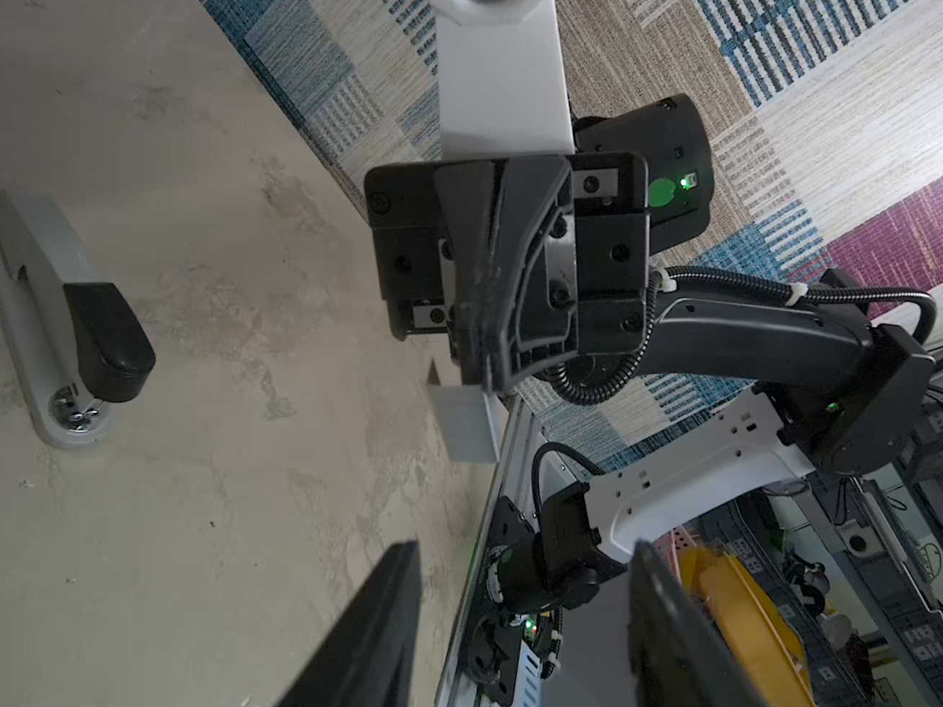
I'm curious how wide the stapler is. A rough figure will do.
Approximately 0.07m

Please, the length of the stapler? A rough figure will do.
Approximately 0.14m

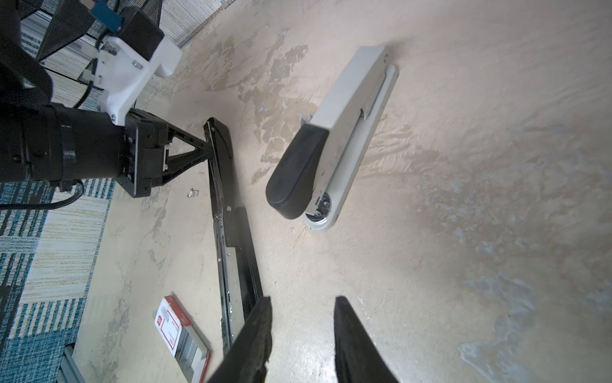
I'm curious how wide the black handle is. A rough figure will do.
Approximately 0.03m

Please, the length of the black handle? A rough figure will do.
Approximately 0.06m

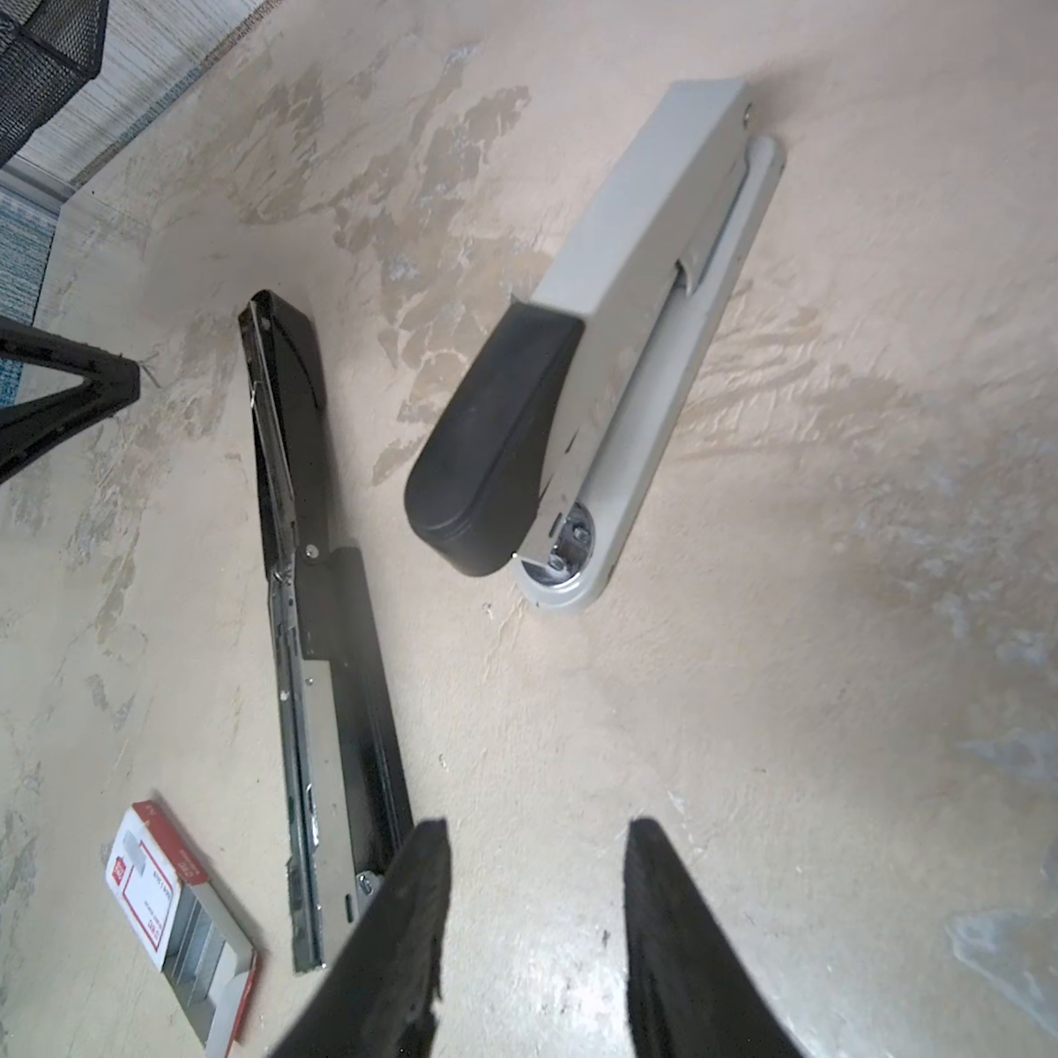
Please, the length of the grey stapler? A rough figure will do.
Approximately 0.14m

